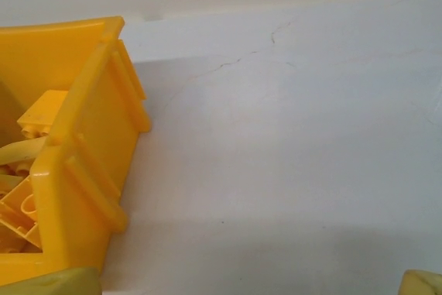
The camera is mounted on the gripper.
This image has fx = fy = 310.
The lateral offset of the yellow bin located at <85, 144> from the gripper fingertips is three inches to the left.
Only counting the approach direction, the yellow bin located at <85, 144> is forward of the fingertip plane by three inches.
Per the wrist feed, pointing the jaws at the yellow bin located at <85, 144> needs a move up.
